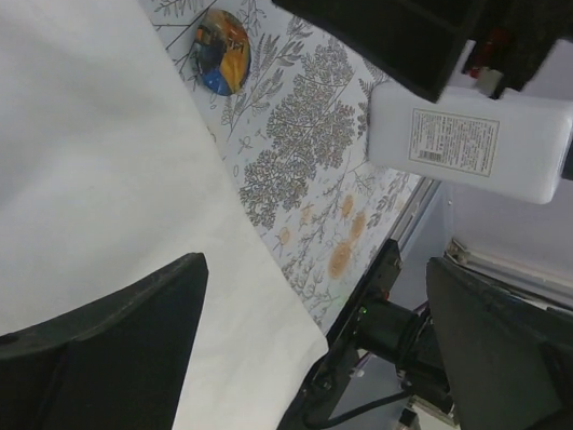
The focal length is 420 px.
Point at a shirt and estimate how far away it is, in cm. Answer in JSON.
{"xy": [79, 165], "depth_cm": 18.2}
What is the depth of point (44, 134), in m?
0.168
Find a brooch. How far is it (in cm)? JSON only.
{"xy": [221, 36], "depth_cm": 22.2}
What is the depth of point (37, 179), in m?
0.170
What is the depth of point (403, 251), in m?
0.565
